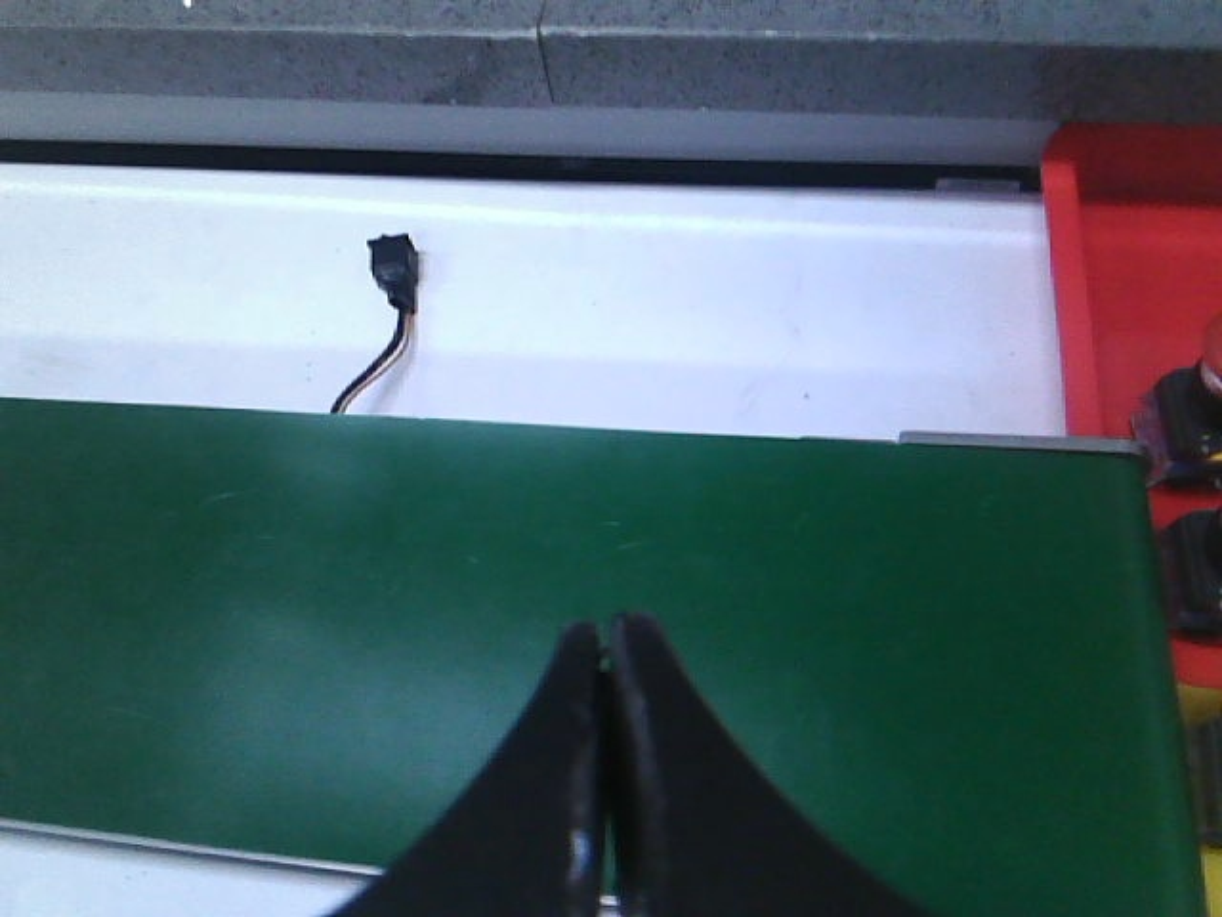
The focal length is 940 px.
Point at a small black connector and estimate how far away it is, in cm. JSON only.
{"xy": [392, 253], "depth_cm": 45.2}
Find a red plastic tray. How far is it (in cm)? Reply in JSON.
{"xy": [1131, 190], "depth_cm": 42.6}
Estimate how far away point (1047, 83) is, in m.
0.374
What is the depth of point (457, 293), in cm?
45.4
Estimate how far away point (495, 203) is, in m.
0.478
